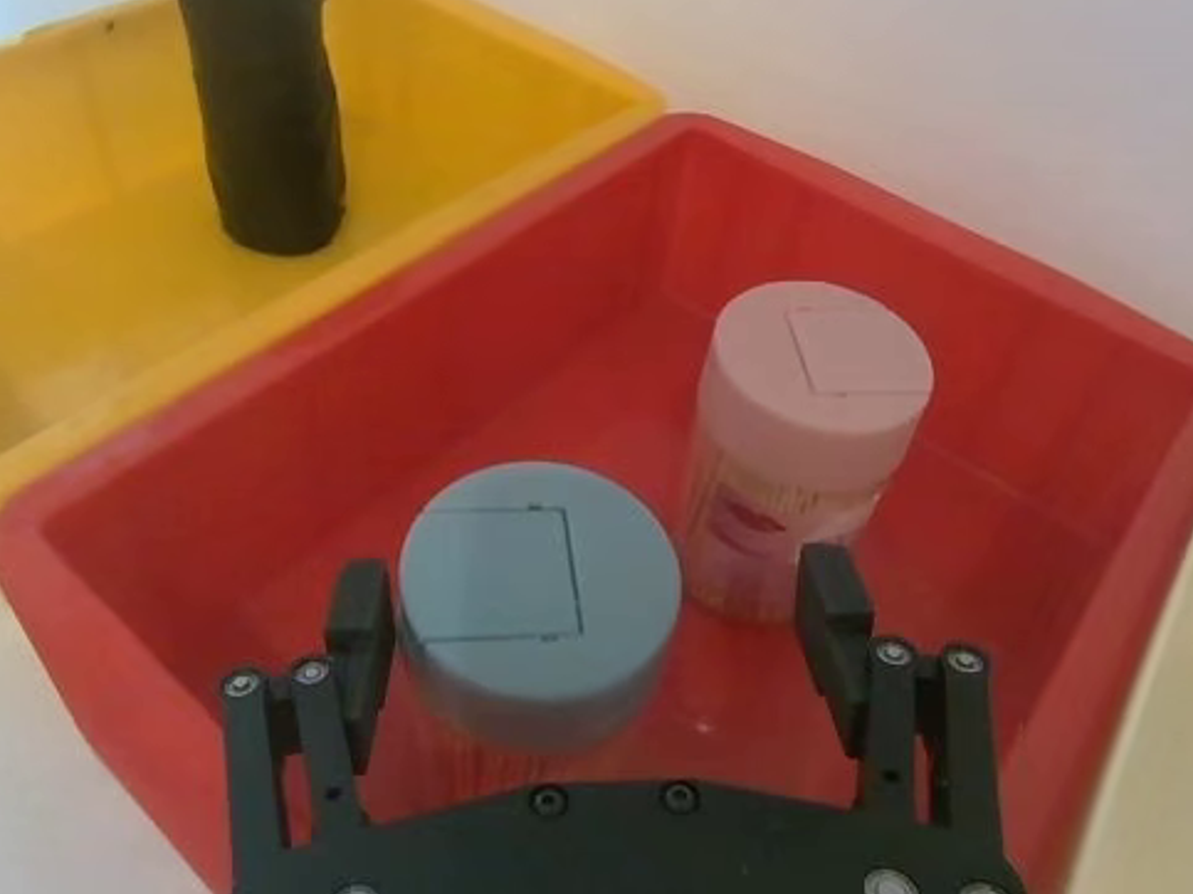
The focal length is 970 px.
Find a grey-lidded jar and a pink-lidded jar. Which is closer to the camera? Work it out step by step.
Grey-lidded jar: at (539, 596), depth: about 16.2 cm
Pink-lidded jar: at (811, 416), depth: about 21.2 cm
Comparison: 16.2 < 21.2
Closer to the camera: grey-lidded jar
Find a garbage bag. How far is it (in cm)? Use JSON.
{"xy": [260, 6], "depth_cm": 29.5}
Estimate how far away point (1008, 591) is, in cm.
27.7
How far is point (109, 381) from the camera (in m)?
0.314
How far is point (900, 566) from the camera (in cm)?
28.0
